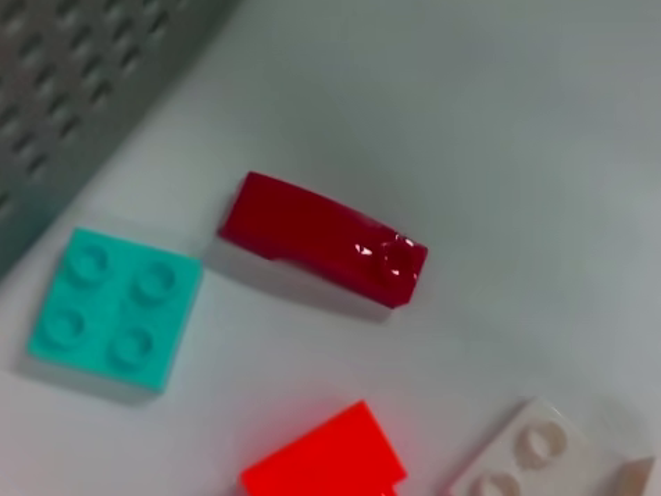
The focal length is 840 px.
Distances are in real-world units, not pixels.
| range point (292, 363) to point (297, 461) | 0.026 m |
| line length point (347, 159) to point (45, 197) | 0.075 m |
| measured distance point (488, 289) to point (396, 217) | 0.029 m |
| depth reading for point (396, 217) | 0.211 m |
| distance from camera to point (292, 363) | 0.198 m |
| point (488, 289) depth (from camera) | 0.208 m |
